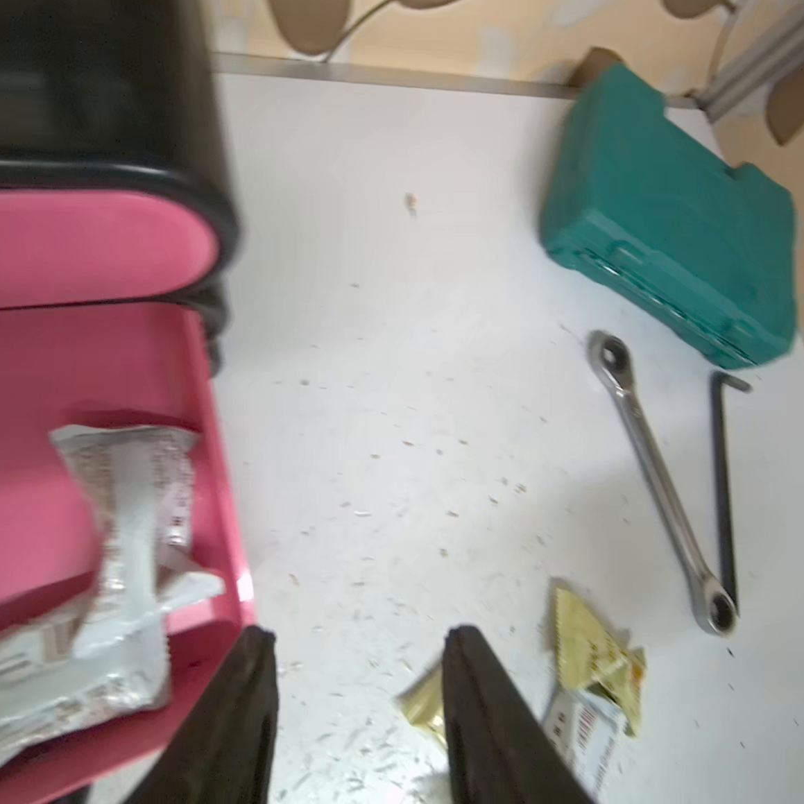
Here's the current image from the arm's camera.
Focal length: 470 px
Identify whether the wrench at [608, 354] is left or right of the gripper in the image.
right
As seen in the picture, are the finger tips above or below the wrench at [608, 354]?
below
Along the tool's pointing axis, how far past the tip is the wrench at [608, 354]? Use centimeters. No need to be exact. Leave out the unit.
30
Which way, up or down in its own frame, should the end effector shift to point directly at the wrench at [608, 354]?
down
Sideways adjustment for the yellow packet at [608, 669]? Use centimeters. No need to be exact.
15 to the right
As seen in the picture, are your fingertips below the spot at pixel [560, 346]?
yes
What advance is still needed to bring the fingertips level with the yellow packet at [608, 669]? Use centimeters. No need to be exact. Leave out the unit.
12
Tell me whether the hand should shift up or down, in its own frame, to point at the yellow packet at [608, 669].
down
